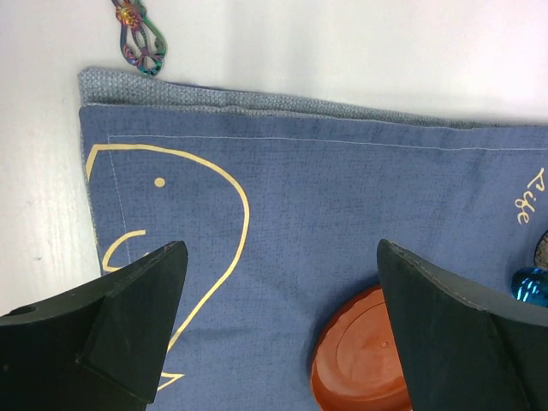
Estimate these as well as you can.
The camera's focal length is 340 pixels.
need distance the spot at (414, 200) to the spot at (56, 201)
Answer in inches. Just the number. 10.7
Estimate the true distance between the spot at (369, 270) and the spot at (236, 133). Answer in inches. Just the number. 6.7
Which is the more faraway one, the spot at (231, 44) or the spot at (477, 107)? spot at (477, 107)
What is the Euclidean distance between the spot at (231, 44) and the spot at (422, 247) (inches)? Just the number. 9.3
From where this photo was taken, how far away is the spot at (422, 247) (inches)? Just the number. 12.2
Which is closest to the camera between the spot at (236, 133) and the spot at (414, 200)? spot at (236, 133)
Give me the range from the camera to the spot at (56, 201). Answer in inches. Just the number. 8.5
